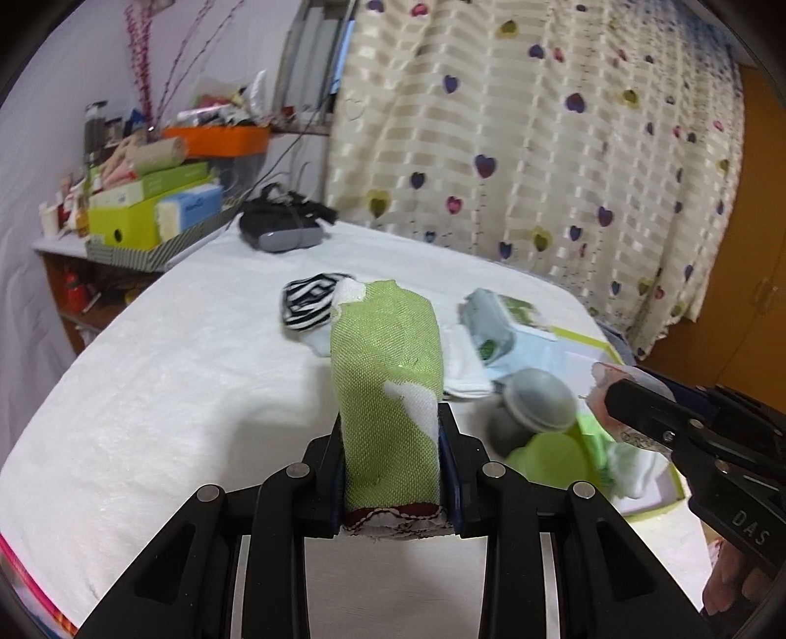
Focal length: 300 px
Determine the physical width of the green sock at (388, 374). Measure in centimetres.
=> 3.3 cm or so.
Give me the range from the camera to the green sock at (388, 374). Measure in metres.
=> Somewhere near 0.102 m.
